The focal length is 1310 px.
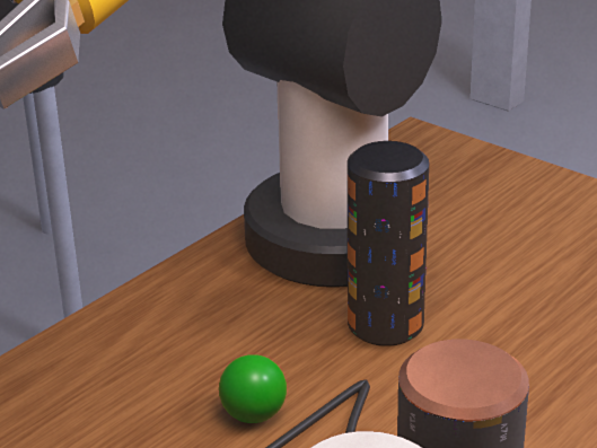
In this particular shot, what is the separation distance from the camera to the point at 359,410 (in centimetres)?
82.6

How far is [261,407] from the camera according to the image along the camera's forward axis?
0.80 meters

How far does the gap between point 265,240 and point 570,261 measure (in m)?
0.23

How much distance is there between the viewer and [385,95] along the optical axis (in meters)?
0.90

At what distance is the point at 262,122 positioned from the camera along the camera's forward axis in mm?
2556

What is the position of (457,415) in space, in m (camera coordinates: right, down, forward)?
(0.078, 0.094, 0.640)

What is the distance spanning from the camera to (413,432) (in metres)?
0.66

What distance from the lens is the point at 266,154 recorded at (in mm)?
2441

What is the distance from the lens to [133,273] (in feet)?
6.87

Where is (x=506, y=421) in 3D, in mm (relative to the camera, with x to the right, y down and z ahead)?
(103, 97, 646)

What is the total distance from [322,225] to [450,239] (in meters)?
0.11

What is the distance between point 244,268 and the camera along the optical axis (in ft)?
3.22

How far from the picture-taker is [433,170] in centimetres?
110.7

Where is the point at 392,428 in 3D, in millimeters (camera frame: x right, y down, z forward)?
(59, 128, 818)
